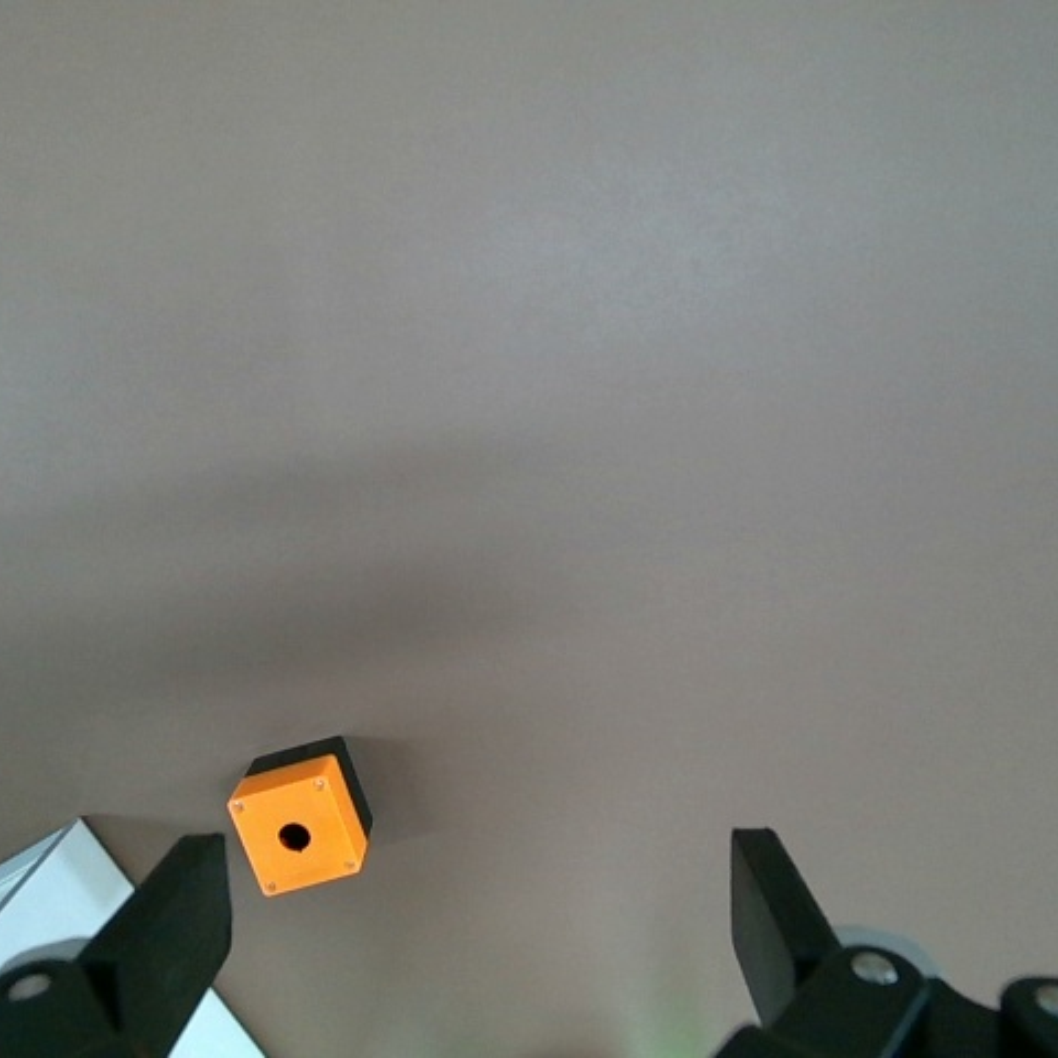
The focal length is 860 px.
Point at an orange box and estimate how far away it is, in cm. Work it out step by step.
Pixel: (298, 805)
Opposite edges: (284, 752), (319, 882)
Apparent size = √((319 - 284)² + (882 - 752)²) = 135 px
True size ≈ 9.4 cm
Depth = focal length × true size / apparent size = 860 × 9.4 / 135 = 59.9 cm
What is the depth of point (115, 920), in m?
0.120
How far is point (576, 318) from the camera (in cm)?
57.5
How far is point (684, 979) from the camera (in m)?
0.692
